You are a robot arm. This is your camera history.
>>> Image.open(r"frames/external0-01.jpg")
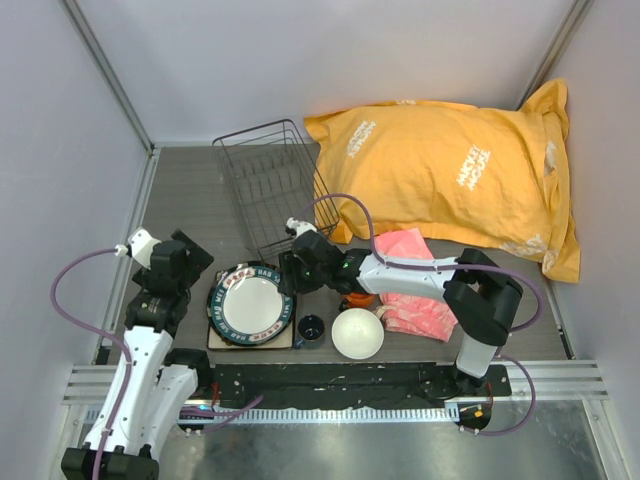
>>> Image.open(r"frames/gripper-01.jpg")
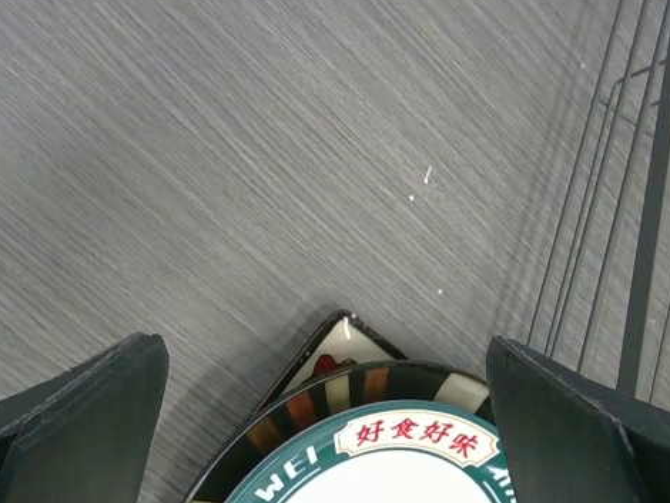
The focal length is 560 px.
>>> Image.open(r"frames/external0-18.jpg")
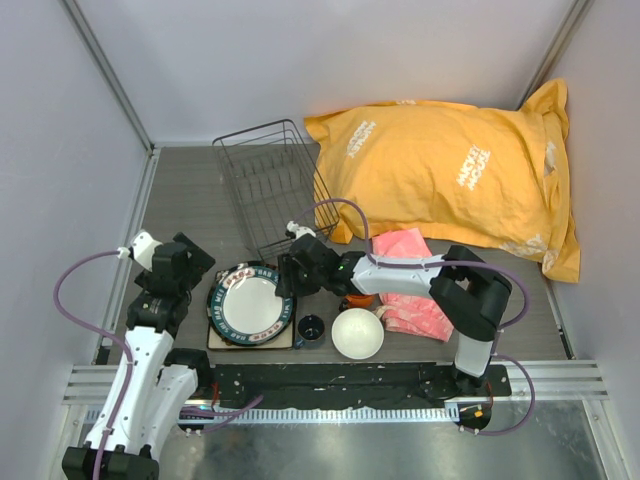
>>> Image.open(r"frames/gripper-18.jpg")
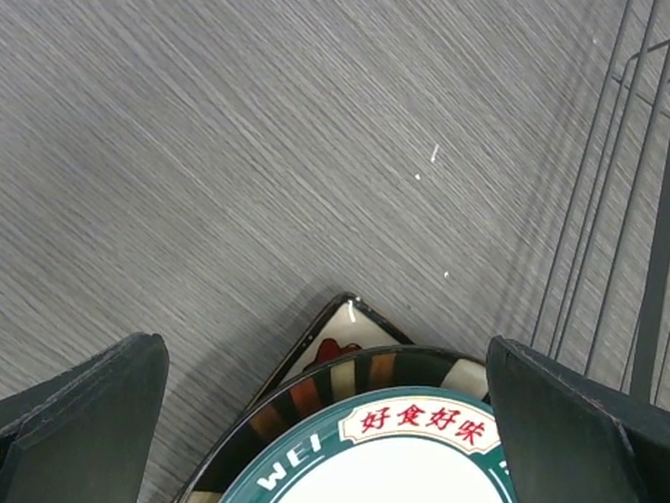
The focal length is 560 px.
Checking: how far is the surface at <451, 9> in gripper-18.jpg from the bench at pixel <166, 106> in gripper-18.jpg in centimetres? The surface at <451, 9> in gripper-18.jpg and the bench at pixel <166, 106> in gripper-18.jpg are 17.0 centimeters apart.
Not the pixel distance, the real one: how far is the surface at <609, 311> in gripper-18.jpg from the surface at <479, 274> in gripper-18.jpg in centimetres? Between the surface at <609, 311> in gripper-18.jpg and the surface at <479, 274> in gripper-18.jpg, the distance is 10.1 centimeters.
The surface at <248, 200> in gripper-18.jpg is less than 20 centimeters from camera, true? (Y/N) N.
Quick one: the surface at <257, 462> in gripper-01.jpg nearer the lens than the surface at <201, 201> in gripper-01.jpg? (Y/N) Y.
